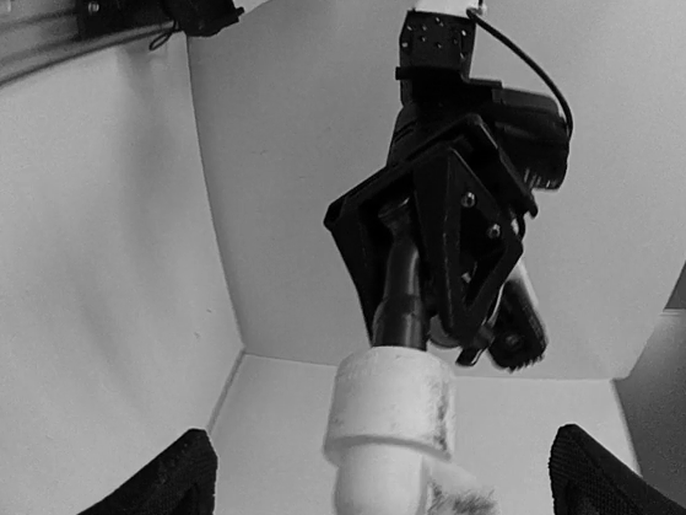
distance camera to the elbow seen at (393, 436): 3.8 inches
